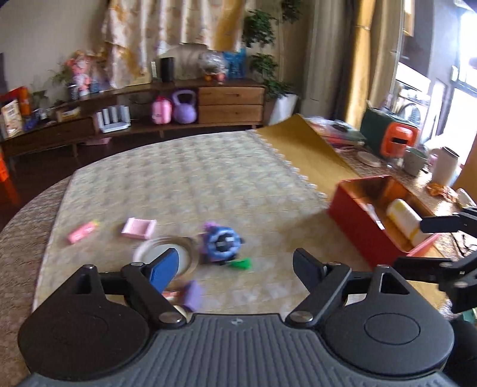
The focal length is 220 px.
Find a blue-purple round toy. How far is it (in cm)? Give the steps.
Location: (222, 243)
Edge pixels: (202, 240), (239, 250)
Size in pixels = sqrt((239 - 202)^2 + (250 - 240)^2) = 38 px
True size ≈ 5.0 cm
Depth = focal length * true size / size in pixels = 220 * 5.0 / 38 = 28.9 cm
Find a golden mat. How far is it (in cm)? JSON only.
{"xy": [298, 143], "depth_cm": 62.9}
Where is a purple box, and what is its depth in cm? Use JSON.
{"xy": [192, 295], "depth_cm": 23.4}
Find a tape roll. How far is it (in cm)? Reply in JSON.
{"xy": [194, 253], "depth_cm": 25.9}
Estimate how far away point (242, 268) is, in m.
0.29
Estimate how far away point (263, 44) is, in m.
1.50
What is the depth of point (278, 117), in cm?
173.4
